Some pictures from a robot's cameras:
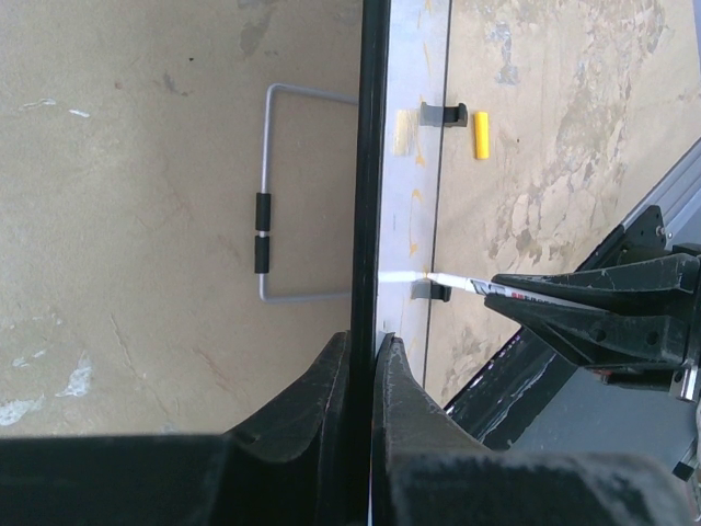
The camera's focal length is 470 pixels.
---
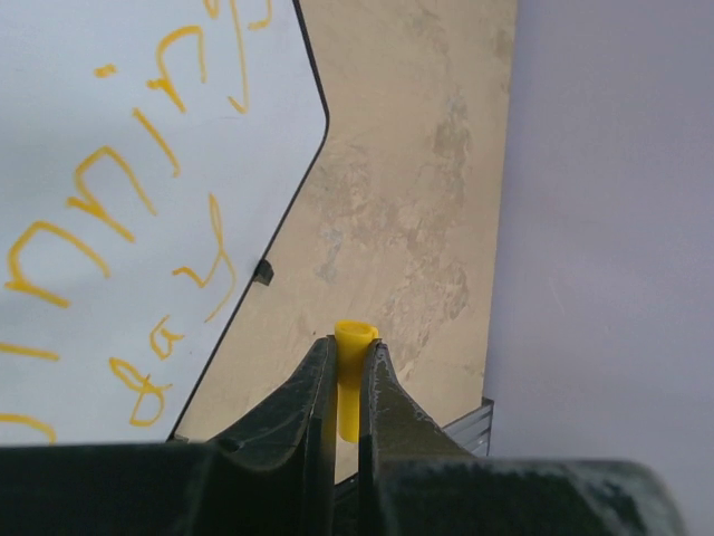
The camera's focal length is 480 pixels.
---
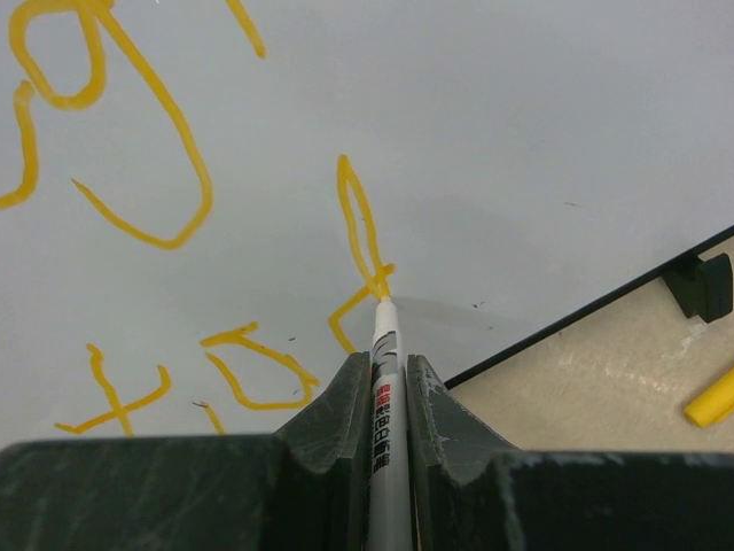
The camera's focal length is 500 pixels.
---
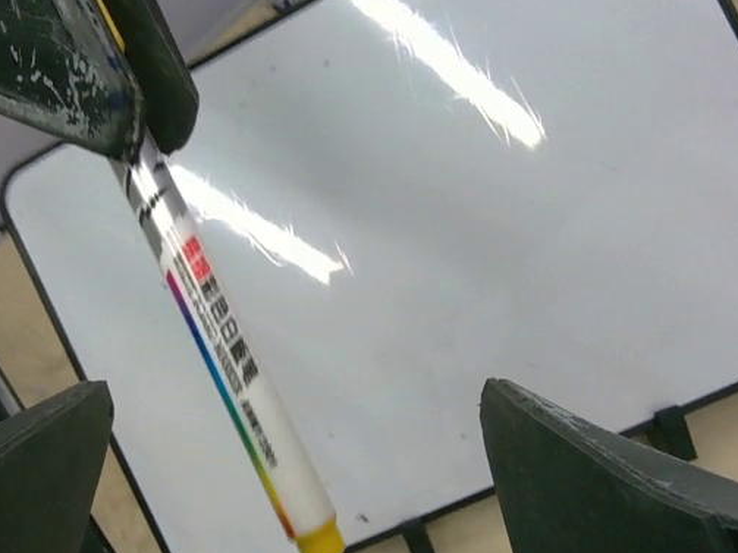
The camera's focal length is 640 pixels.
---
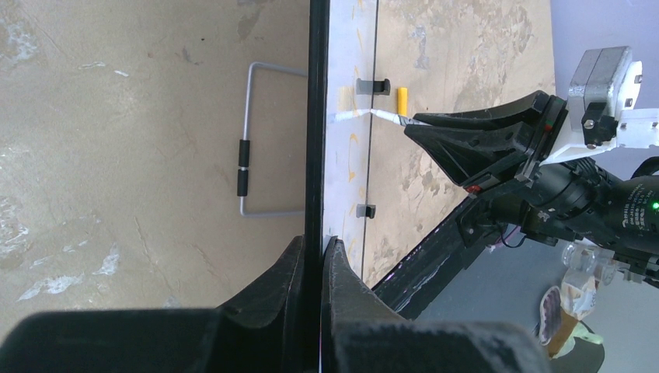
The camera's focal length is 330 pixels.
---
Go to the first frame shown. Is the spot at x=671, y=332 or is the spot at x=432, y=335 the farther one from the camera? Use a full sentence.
Between the spot at x=671, y=332 and the spot at x=432, y=335, the more distant from the lens is the spot at x=432, y=335.
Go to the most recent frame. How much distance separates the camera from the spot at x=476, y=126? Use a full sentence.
The camera sees the spot at x=476, y=126 at a depth of 29.7 centimetres.
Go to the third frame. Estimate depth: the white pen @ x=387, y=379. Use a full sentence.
The white pen @ x=387, y=379 lies at roughly 11.5 centimetres from the camera.
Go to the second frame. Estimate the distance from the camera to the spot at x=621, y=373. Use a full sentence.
Looking through the camera, the spot at x=621, y=373 is about 64.5 centimetres away.
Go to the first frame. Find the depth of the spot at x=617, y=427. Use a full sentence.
The estimated depth of the spot at x=617, y=427 from the camera is 65.0 centimetres.
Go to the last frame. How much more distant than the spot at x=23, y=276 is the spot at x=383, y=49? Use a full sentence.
From the camera, the spot at x=383, y=49 is more distant than the spot at x=23, y=276 by 15.2 centimetres.
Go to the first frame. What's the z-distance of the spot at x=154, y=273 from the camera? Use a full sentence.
From where the picture was taken, the spot at x=154, y=273 is about 31.3 centimetres away.
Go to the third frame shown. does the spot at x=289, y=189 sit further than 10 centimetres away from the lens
Yes.
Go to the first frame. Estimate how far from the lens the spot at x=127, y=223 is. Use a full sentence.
From the lens, the spot at x=127, y=223 is about 30.1 centimetres away.
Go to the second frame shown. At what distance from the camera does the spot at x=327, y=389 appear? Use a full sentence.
From where the picture was taken, the spot at x=327, y=389 is about 10.2 centimetres away.
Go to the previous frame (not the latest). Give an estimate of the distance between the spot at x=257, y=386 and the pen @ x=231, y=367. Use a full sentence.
As the crow flies, the spot at x=257, y=386 to the pen @ x=231, y=367 is 0.6 centimetres.
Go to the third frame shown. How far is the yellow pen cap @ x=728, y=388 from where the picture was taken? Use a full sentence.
The yellow pen cap @ x=728, y=388 appears at a camera distance of 20.8 centimetres.
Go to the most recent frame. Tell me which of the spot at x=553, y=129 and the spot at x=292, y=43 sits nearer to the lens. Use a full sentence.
Comparing the spot at x=553, y=129 and the spot at x=292, y=43, the smaller distance from the camera belongs to the spot at x=553, y=129.
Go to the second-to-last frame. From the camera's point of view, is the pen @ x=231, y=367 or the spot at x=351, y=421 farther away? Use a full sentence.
For the spot at x=351, y=421 versus the pen @ x=231, y=367, the deeper object is the spot at x=351, y=421.
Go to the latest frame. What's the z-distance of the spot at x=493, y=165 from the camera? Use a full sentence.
Relative to the camera, the spot at x=493, y=165 sits at a depth of 28.3 centimetres.
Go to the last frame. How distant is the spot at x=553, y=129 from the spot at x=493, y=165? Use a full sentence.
The spot at x=493, y=165 and the spot at x=553, y=129 are 5.1 centimetres apart.
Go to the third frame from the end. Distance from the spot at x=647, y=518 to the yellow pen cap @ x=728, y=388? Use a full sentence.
The real-world distance between the yellow pen cap @ x=728, y=388 and the spot at x=647, y=518 is approximately 23.1 centimetres.
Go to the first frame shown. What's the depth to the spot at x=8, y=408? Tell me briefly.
The spot at x=8, y=408 is at a depth of 28.8 centimetres.
